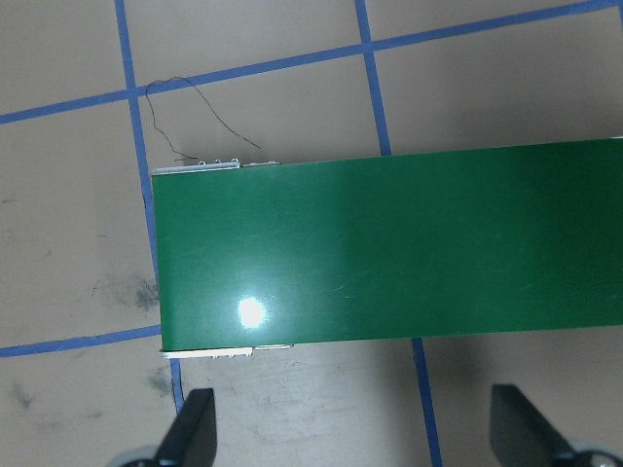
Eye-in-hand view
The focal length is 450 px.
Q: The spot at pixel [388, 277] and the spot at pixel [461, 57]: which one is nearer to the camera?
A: spot at pixel [388, 277]
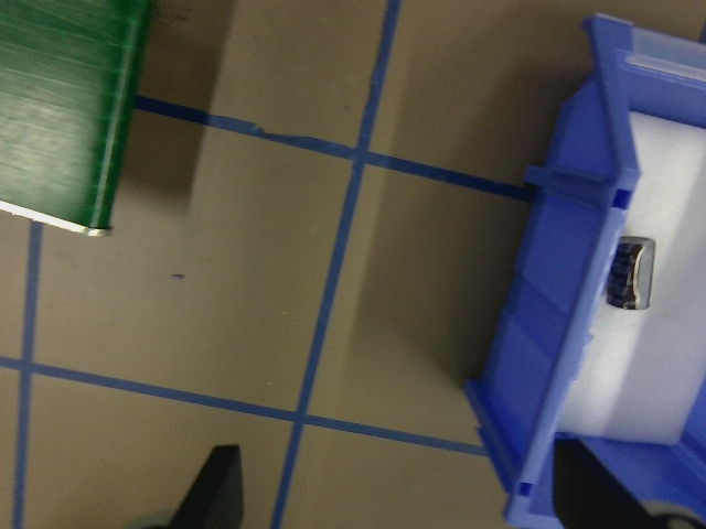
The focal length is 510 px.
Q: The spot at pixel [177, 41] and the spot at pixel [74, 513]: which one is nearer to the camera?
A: spot at pixel [177, 41]
